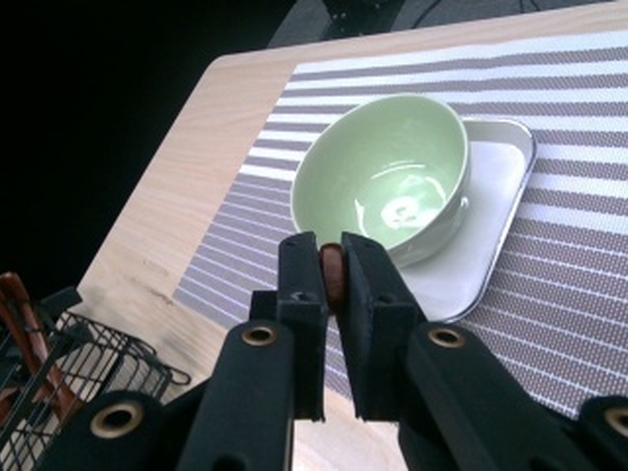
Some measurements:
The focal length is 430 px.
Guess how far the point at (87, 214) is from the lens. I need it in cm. 107.8
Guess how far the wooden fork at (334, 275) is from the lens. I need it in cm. 10.3
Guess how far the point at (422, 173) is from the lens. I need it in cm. 32.1
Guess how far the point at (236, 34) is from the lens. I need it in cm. 141.4
